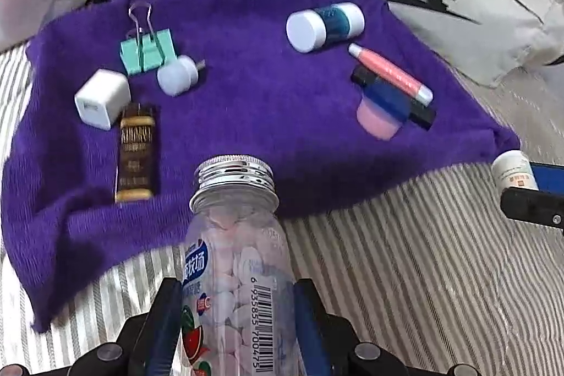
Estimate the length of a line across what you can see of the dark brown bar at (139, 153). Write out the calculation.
Real size ≈ 2.4 cm
Edges: (118, 152), (157, 154)
Size in pixels = √((157 − 118)² + (154 − 152)²) = 39 px
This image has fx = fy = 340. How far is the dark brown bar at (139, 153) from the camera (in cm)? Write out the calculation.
Depth = focal length × real size / size in pixels = 340 × 2.4 / 39 = 20.9 cm
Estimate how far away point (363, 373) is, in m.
0.07
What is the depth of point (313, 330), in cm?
8.8
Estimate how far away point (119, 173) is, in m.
0.19
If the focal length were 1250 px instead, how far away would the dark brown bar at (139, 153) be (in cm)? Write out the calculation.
Depth = focal length × real size / size in pixels = 1250 × 2.4 / 39 = 76.9 cm
